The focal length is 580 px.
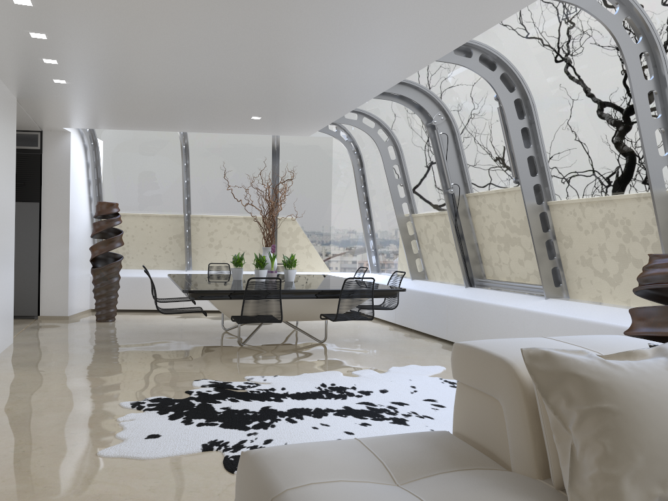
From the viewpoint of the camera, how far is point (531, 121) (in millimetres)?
5906

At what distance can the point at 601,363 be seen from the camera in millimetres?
1817

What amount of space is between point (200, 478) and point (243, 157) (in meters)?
7.64

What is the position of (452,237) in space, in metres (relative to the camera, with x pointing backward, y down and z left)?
(-7.93, -0.18, -1.62)

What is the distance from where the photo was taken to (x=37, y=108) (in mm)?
7363

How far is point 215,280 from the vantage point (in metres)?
7.42

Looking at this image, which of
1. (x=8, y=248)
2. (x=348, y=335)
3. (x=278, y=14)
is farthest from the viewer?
(x=348, y=335)

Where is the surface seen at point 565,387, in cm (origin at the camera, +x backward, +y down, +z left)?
(-181, 43, -73)

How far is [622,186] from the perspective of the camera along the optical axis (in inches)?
201

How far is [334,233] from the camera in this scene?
418 inches

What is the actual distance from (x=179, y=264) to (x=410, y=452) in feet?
29.3

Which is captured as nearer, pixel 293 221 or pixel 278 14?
pixel 278 14

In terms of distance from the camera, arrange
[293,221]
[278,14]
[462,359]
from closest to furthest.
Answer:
[462,359] → [278,14] → [293,221]

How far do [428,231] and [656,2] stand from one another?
470cm

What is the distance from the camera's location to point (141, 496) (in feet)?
9.24

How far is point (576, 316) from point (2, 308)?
591 cm

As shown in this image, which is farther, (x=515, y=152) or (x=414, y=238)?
(x=414, y=238)

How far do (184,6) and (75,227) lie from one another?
20.2 feet

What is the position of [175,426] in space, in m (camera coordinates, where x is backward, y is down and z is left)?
(-3.85, 1.18, 1.06)

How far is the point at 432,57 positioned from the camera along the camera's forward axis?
507 cm

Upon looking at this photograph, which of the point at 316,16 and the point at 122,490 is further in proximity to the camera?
the point at 316,16

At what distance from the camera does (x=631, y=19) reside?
437 cm

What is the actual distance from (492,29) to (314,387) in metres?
3.60
